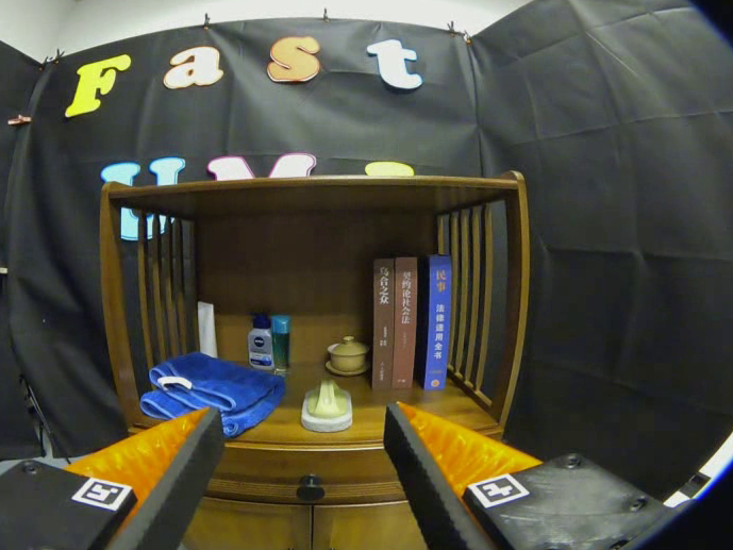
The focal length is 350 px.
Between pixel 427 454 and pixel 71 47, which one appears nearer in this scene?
pixel 427 454

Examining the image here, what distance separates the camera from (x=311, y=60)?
106.9 cm

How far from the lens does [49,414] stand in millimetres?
843

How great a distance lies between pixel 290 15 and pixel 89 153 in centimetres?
108.1

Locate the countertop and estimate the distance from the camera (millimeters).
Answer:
(371, 423), 471 millimeters

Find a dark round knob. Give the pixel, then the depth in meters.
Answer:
[311, 487], 0.389 meters

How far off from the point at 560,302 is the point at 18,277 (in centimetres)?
184.6

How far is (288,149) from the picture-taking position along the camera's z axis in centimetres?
104.7

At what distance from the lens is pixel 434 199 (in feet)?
1.694

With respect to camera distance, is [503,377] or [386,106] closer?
[503,377]

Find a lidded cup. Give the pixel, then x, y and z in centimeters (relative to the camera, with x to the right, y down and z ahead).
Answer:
(348,355), at (-3.1, 17.7, 65.0)

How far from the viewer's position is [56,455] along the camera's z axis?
845 millimetres

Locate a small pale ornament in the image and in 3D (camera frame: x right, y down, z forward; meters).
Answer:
(328, 406), at (-0.047, 0.210, 0.450)

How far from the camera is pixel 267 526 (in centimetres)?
37.6

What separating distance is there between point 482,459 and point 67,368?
143.8 centimetres

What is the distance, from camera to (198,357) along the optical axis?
52.1 centimetres

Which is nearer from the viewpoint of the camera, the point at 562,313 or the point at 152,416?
the point at 152,416

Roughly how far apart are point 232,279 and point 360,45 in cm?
117.6

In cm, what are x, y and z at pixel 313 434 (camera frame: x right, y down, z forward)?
(-6.5, 25.5, 43.4)

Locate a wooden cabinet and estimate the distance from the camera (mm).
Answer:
(312, 316), 734 mm

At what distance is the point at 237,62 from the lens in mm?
1012

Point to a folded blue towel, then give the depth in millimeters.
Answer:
(212, 390), 435 millimeters

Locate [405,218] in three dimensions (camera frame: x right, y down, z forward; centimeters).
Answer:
(8.8, -13.9, 74.5)
